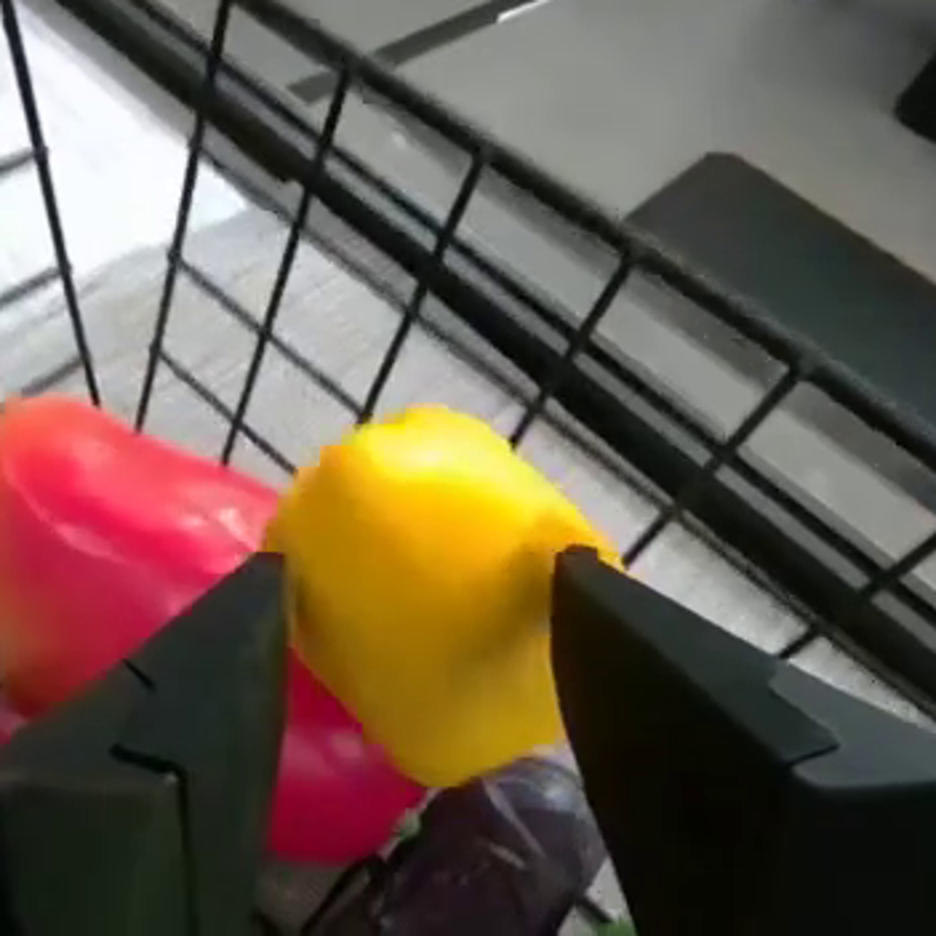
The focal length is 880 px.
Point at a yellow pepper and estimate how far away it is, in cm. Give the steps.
Location: (417, 617)
Endpoints: (334, 694), (557, 487)
Span in the image = sqrt((557 - 334)**2 + (694 - 487)**2) = 304 px
Physical span ~ 4.0 cm
Depth = focal length * physical span / span in the image = 880 * 4.0 / 304 = 11.6 cm
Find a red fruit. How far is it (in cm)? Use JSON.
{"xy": [86, 564], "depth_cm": 14.7}
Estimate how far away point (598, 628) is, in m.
0.090
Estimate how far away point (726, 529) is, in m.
0.248
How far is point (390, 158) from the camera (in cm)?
163.9
